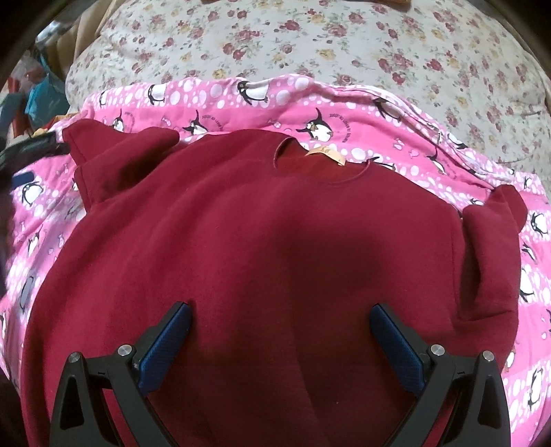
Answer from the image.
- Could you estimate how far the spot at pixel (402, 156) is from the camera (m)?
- Close to 0.233 m.
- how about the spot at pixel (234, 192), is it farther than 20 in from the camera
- no
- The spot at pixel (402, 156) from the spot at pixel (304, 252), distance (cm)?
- Around 22.0 cm, point to point.
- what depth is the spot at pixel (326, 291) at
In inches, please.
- I'd estimate 4.6 in.
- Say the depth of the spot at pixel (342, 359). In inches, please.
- I'd say 3.7 in.
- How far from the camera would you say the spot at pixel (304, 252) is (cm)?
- The spot at pixel (304, 252) sits about 13.1 cm away.
